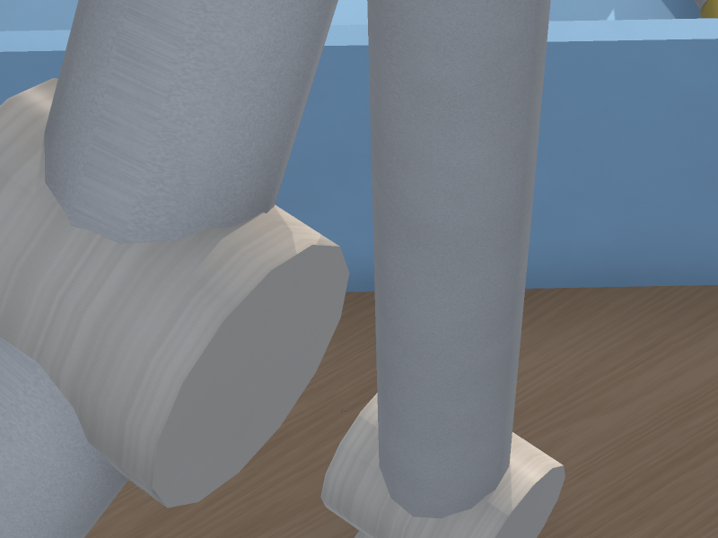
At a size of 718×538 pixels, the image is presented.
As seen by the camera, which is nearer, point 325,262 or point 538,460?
point 325,262

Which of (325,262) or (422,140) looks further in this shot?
(422,140)

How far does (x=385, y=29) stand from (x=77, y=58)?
0.14m

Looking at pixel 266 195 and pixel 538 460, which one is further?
pixel 538 460

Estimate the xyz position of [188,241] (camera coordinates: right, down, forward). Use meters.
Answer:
(-0.030, -0.005, 0.389)

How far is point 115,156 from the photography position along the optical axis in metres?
0.38

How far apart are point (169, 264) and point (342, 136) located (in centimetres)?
46.1

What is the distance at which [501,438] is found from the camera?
697 millimetres

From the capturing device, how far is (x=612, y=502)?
884 mm

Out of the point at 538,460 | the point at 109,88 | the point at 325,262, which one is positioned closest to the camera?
the point at 109,88

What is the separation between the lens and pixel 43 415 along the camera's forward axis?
39.5 centimetres

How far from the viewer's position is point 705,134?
0.85m

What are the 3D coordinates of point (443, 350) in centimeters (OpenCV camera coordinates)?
(2.5, 2.4, 63.1)

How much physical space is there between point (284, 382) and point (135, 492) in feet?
1.56

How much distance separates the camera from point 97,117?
383 mm

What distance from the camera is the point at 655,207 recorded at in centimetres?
88.9

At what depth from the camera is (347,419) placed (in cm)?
90.6

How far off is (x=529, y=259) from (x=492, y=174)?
0.37 m

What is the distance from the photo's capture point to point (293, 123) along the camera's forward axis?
39.3 centimetres

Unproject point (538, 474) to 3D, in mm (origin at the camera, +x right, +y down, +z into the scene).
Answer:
(60, 69, 733)

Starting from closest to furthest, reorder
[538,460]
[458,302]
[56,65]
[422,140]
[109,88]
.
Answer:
1. [109,88]
2. [422,140]
3. [458,302]
4. [538,460]
5. [56,65]

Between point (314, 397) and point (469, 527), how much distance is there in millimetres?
197

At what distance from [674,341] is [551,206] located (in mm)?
88
